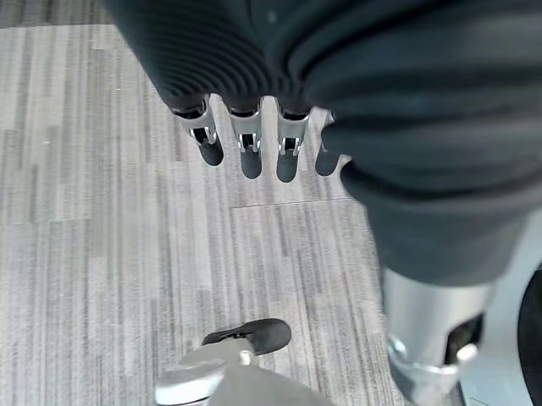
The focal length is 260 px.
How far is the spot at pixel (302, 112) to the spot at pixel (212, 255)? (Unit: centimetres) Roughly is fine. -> approx. 52 cm
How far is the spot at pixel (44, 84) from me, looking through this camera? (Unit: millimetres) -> approx. 620 mm
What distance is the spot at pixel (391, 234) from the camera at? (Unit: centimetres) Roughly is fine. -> approx. 7 cm
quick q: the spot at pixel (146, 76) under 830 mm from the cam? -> yes
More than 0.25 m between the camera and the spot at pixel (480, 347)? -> yes
